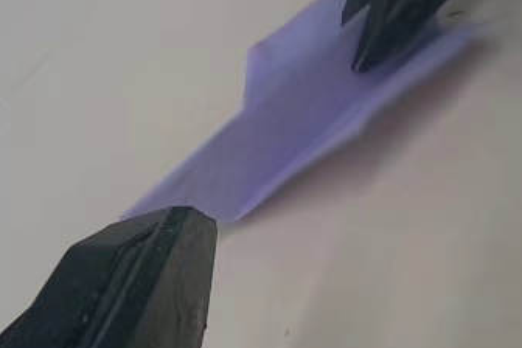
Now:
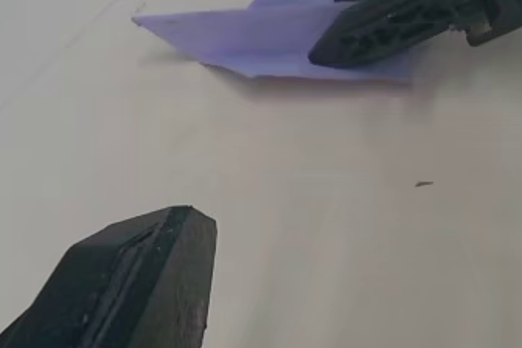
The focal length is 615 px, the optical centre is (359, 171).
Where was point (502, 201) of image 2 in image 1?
out of view
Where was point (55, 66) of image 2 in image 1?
out of view
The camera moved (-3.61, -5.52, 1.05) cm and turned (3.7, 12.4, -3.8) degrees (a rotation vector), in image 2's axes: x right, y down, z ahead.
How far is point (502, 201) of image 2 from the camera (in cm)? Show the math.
Same point in image 1: out of view, so can't triangulate
Depth by eye: about 23.9 cm
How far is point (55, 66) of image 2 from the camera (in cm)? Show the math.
Same point in image 1: out of view, so can't triangulate
Depth by eye: about 33.0 cm
